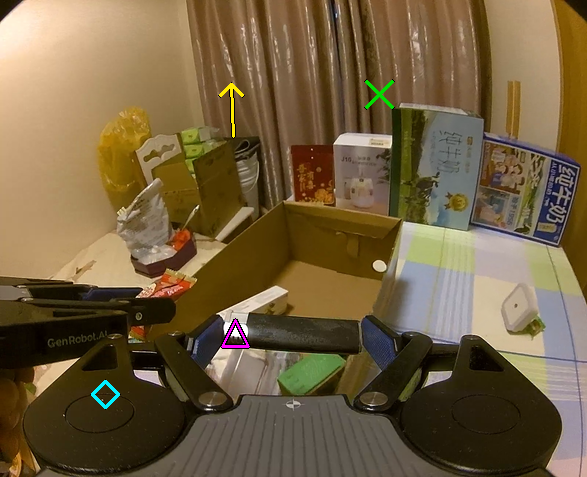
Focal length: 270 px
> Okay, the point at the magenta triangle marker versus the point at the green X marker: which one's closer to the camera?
the point at the magenta triangle marker
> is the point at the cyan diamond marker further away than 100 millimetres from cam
no
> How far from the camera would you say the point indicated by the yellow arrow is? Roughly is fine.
around 1581 millimetres
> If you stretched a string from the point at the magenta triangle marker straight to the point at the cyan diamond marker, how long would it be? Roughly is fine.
around 87 millimetres
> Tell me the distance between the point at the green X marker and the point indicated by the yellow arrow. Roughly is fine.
around 996 millimetres
